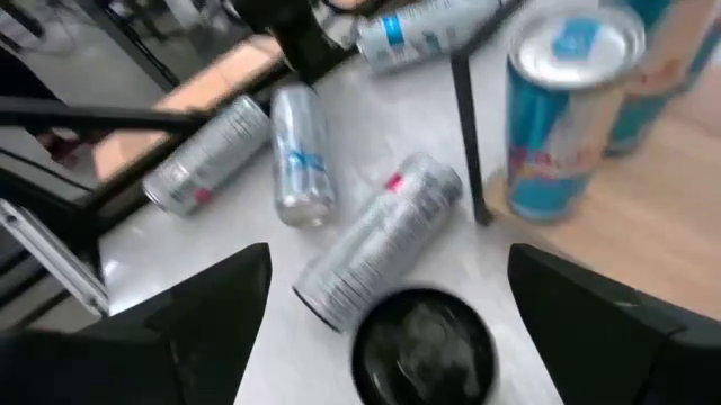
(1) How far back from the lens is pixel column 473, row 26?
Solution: around 40cm
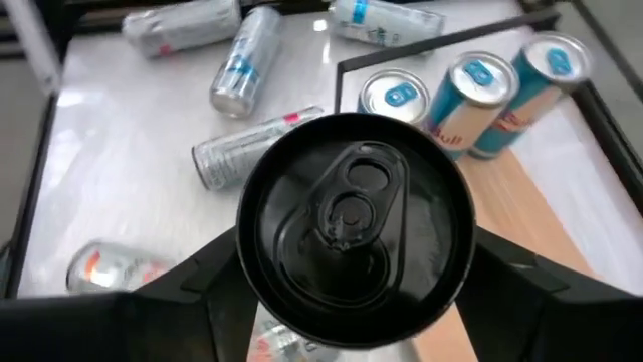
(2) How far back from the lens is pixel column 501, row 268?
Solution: around 7cm
